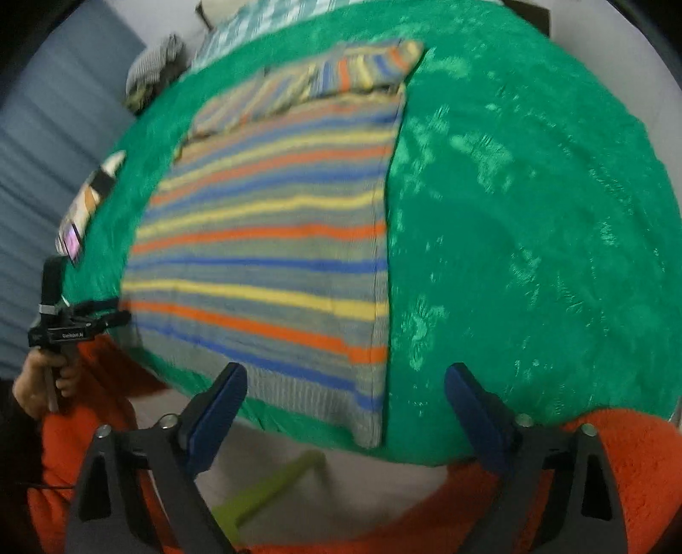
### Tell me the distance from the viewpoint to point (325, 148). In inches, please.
8.9 in

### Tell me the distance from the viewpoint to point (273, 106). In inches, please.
11.4 in

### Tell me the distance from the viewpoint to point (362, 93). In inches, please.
9.7 in

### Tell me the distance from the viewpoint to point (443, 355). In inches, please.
5.7 in

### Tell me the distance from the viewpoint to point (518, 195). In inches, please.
6.2 in

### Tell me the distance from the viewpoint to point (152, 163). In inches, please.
15.2 in

